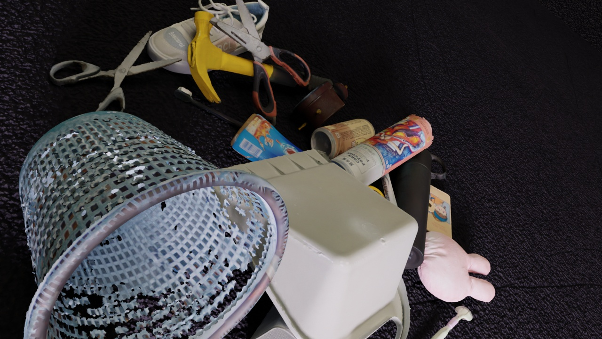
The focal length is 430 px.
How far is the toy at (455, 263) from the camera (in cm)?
73.2
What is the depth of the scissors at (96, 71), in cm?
59.5
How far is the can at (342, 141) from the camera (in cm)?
75.9
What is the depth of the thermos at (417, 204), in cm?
75.2
